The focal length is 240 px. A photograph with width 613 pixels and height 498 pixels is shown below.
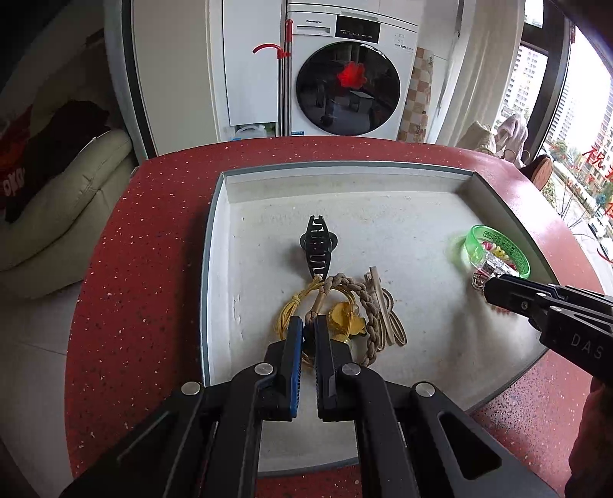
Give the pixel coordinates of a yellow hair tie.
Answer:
[291,310]

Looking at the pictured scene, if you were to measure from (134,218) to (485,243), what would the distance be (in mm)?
365

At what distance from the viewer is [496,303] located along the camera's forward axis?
0.126 metres

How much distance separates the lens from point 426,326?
143mm

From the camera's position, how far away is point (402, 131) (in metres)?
1.119

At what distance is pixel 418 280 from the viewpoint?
0.165 m

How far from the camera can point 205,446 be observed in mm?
53

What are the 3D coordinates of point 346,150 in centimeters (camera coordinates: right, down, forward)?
(5.1, -15.3, 29.6)

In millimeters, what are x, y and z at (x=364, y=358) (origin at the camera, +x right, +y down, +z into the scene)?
(33, 57, 128)

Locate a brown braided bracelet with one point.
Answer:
(364,303)

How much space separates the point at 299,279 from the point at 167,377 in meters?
0.114

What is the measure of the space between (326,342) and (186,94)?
2.786 feet

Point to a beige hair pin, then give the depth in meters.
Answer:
(383, 307), 0.148 meters

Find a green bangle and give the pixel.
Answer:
(500,241)

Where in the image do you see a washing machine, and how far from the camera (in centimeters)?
(349, 73), 79.4 centimeters

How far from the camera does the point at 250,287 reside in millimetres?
158

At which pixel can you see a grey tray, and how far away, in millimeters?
[215, 230], 151 millimeters

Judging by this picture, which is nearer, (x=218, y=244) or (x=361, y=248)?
(x=218, y=244)

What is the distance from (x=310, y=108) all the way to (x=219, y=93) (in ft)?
1.404

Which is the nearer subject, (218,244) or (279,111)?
(218,244)

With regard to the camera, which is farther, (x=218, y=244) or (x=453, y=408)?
(x=218, y=244)

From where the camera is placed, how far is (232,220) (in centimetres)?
19.7

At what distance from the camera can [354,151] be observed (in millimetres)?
296
